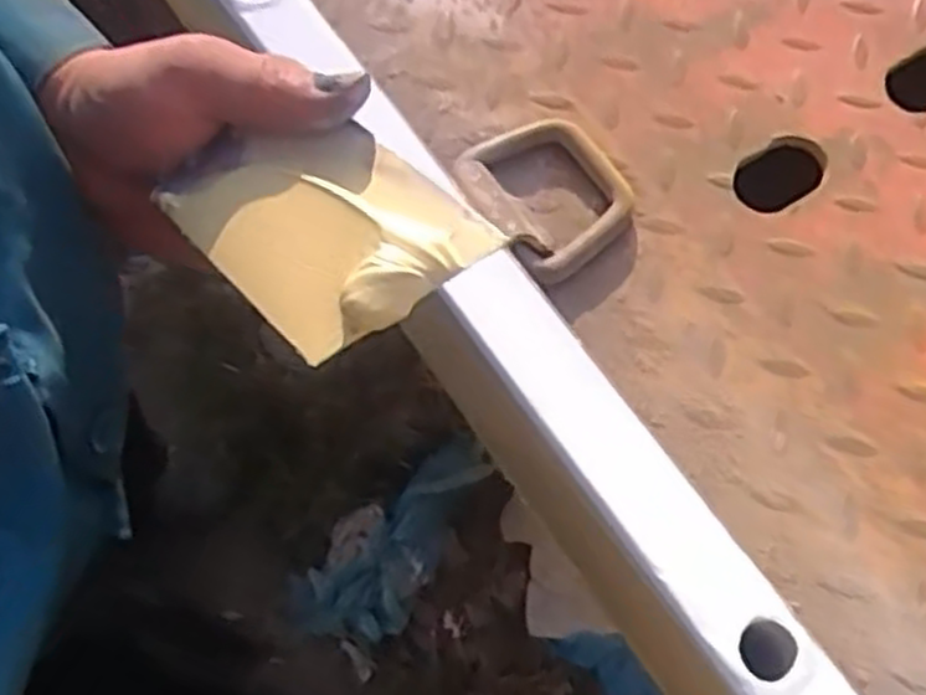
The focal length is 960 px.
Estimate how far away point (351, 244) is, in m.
0.34
